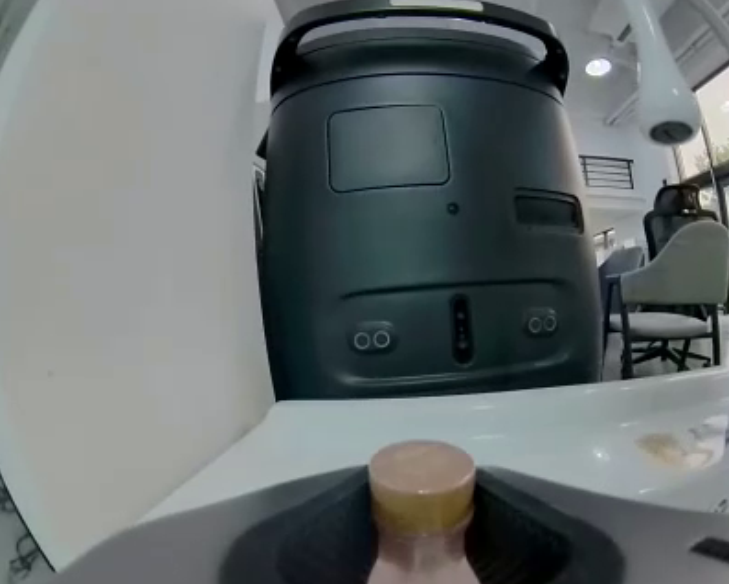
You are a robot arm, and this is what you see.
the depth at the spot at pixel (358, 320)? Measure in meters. Approx. 0.348 meters.
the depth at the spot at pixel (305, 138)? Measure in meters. Approx. 0.377 meters.
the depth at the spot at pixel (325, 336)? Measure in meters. Approx. 0.355 meters.
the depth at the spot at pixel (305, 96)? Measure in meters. Approx. 0.382 meters.
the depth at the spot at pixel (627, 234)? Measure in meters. Approx. 4.461 meters.
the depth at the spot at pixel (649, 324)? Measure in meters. Approx. 0.691 meters.
